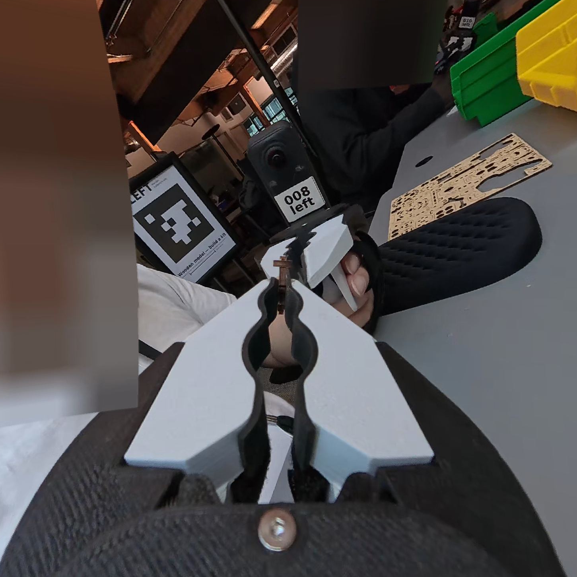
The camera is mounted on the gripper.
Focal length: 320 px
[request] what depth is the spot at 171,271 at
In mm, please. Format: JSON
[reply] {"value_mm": 822}
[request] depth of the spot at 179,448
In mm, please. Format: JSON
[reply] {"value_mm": 64}
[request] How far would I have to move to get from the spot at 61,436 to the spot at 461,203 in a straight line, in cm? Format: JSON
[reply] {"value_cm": 46.7}
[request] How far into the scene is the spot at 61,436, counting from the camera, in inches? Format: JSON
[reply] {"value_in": 9.4}
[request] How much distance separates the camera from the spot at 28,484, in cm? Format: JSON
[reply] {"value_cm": 20.8}
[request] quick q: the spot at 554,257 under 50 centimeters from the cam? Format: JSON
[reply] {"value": true}
